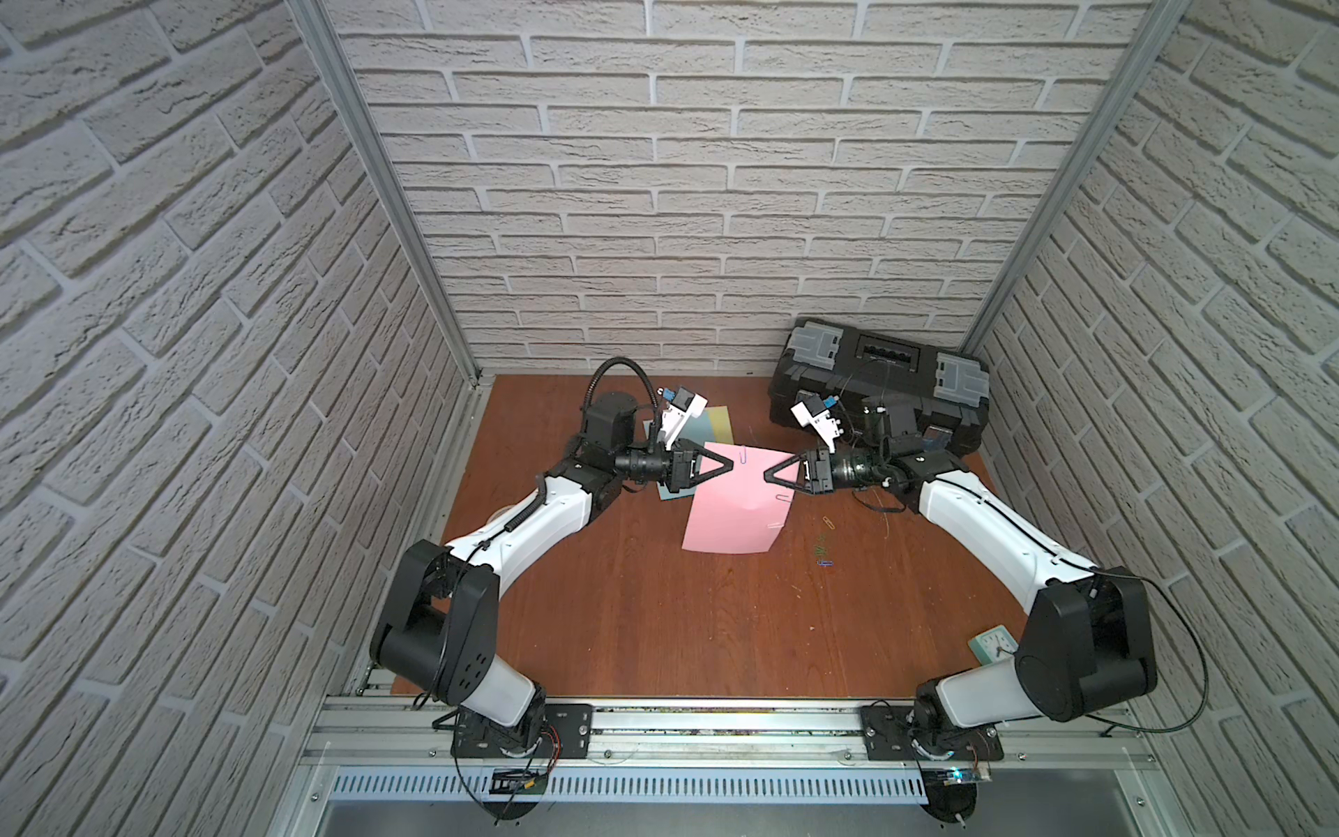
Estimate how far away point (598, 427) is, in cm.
65.4
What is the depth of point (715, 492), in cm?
76.2
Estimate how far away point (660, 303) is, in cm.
112.1
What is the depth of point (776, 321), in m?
1.158
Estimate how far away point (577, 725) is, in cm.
75.8
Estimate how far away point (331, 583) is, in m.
0.784
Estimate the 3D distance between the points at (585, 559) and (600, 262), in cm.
59.5
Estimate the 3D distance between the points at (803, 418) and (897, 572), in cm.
39.0
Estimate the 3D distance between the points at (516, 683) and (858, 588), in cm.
59.0
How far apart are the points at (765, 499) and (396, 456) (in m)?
0.696
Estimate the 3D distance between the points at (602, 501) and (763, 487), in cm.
25.6
